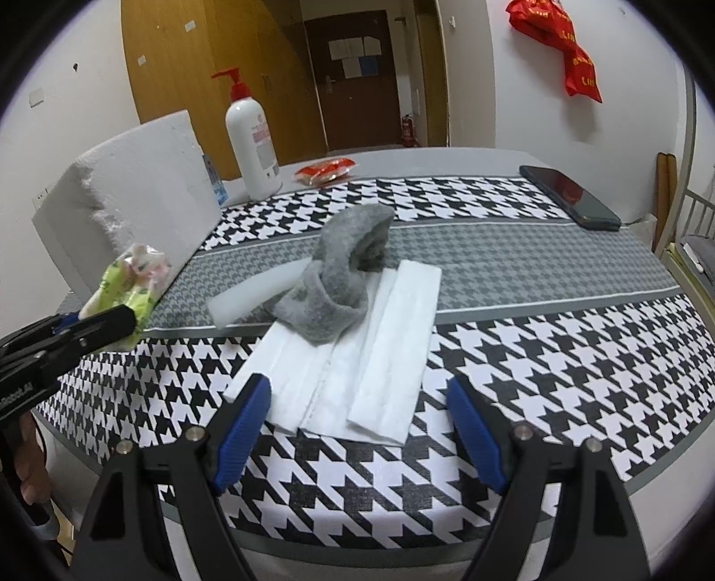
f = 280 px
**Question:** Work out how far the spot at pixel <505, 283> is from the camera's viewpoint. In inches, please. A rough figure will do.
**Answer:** ~7 inches.

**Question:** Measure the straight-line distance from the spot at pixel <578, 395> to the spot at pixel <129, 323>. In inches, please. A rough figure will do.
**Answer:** ~10 inches.

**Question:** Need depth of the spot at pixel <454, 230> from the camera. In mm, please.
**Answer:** ~222 millimetres.

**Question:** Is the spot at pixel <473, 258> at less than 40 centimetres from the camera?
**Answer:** Yes.

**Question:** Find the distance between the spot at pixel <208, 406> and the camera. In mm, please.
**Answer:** ~134 millimetres.

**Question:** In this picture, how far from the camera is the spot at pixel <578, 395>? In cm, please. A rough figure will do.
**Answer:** ~10 centimetres.

